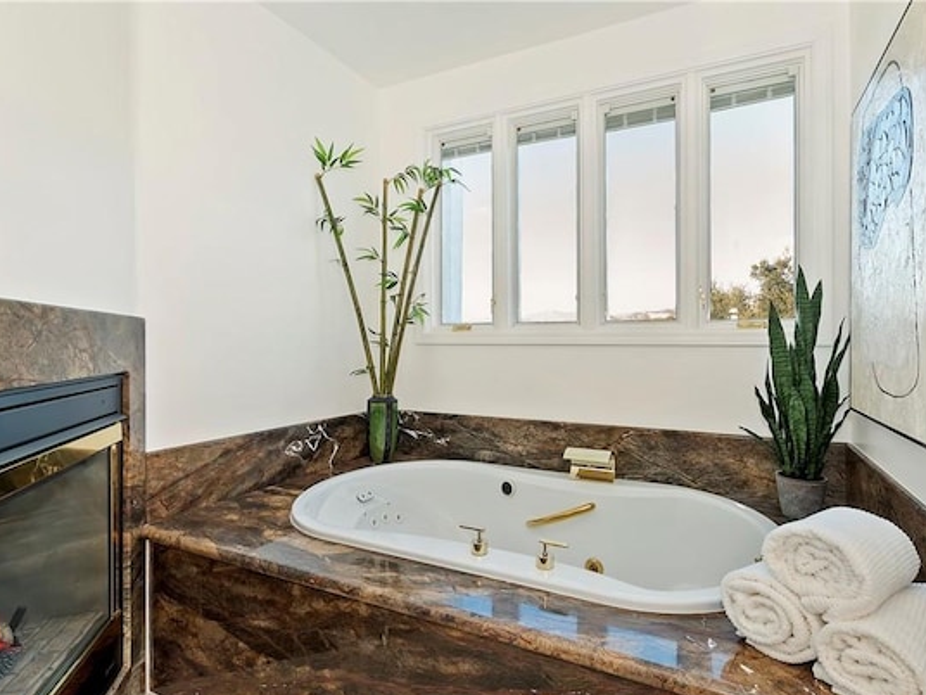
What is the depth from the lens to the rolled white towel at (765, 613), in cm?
94.3
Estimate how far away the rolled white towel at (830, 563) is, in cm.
90.2
